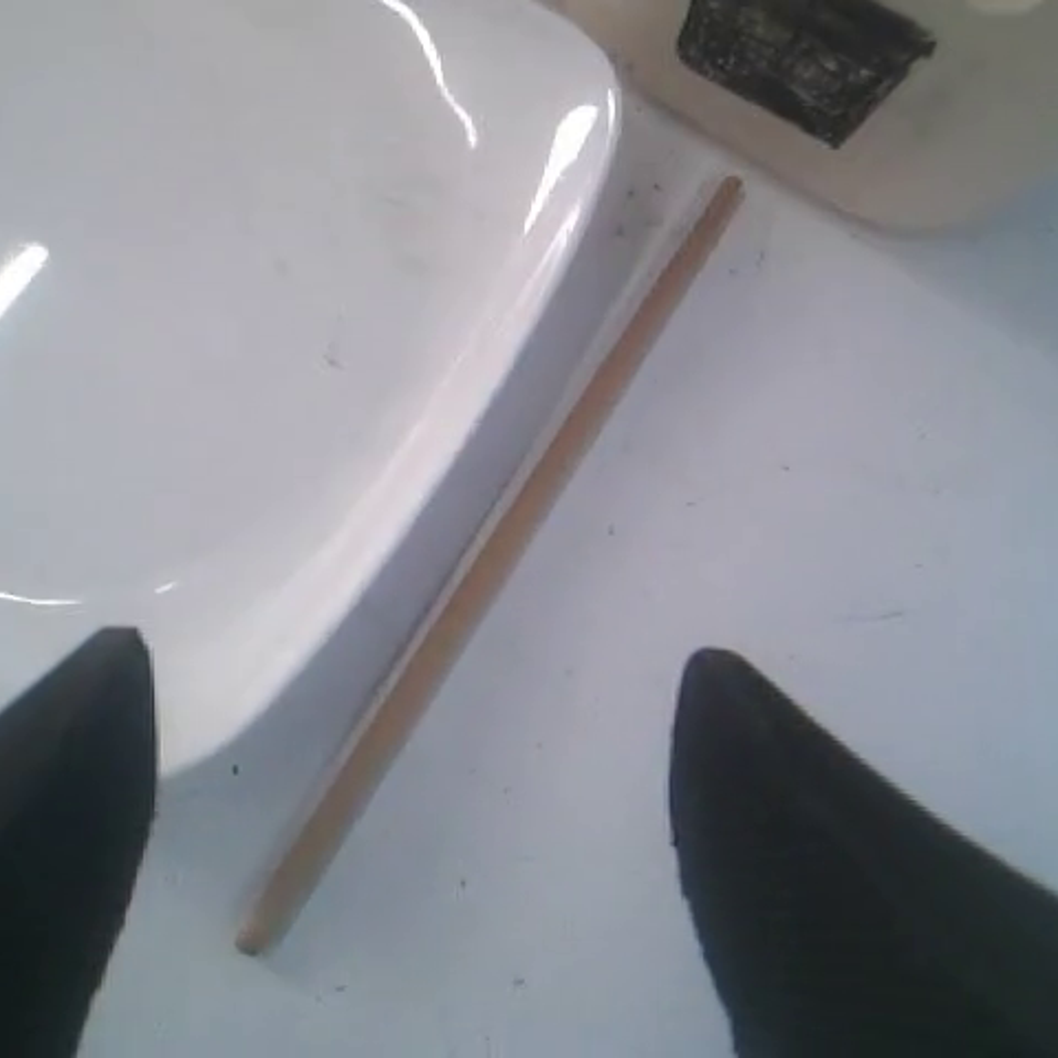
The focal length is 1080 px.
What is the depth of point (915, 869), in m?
0.078
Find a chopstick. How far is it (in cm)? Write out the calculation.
Location: (490, 560)
Opposite edges: (246, 950), (729, 179)
Apparent size = √((729 − 246)² + (950 − 179)²) = 910 px
Physical size ≈ 23.6 cm
Depth = focal length × physical size ÷ apparent size = 1080 × 23.6 ÷ 910 = 28.0 cm
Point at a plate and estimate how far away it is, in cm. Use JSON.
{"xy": [128, 331], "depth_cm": 28.4}
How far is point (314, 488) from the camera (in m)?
0.272
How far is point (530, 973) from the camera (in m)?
0.236
